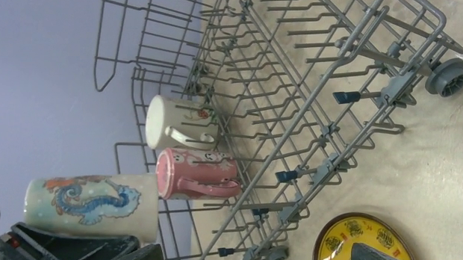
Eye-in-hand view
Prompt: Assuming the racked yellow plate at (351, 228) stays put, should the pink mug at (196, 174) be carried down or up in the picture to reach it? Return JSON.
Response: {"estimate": "down"}

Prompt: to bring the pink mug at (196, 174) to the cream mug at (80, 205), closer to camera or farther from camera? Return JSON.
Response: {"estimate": "closer"}

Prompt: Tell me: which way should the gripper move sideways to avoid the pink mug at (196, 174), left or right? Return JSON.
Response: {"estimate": "right"}

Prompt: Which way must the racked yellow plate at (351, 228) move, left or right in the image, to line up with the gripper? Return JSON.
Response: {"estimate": "left"}

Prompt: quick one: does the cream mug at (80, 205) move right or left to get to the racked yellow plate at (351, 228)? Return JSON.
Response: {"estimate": "right"}

